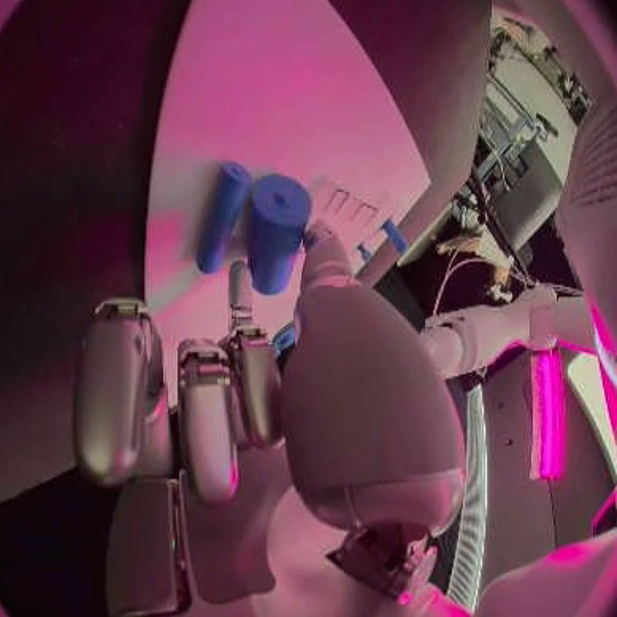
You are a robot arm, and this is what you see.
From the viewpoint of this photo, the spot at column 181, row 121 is 0.059 m away.
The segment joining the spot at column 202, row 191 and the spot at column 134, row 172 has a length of 0.033 m.
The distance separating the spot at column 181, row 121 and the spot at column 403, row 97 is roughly 0.157 m.
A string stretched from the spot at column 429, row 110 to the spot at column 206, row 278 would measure 0.238 m.
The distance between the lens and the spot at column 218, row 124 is 0.071 m.
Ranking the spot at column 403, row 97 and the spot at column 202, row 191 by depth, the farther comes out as the spot at column 403, row 97.
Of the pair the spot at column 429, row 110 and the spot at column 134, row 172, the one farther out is the spot at column 429, row 110.
